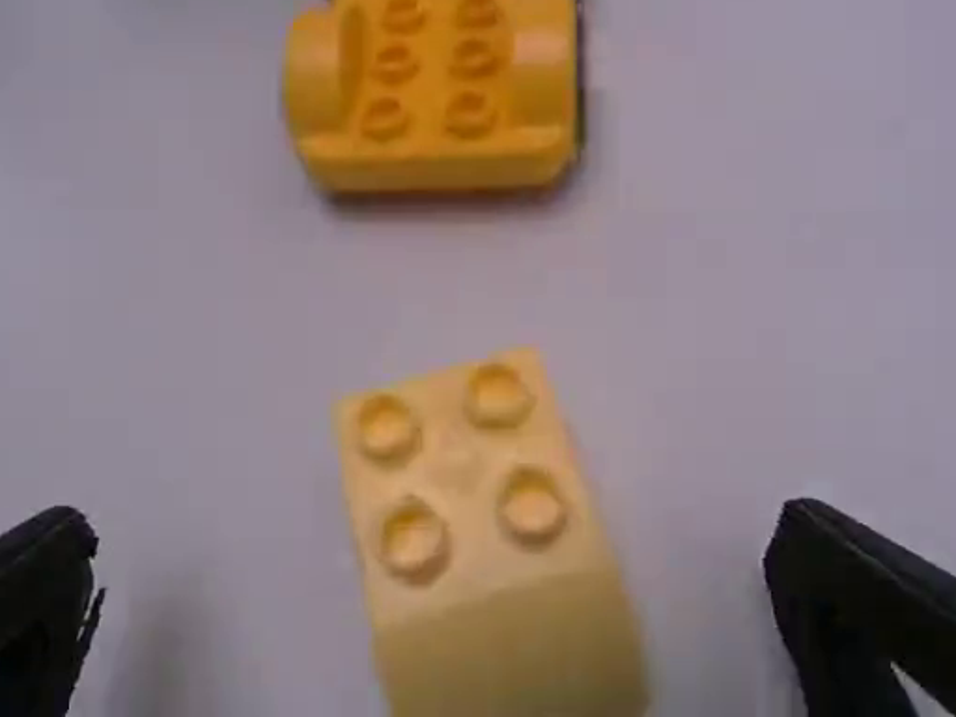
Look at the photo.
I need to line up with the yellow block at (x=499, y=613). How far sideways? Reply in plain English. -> About 0.8 cm right, I think.
